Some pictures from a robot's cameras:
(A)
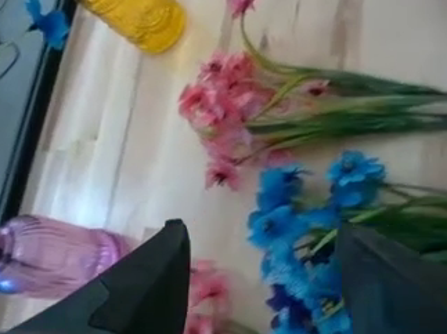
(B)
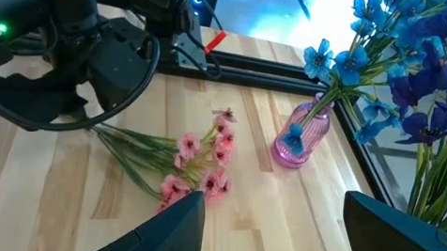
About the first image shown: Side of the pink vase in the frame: left.
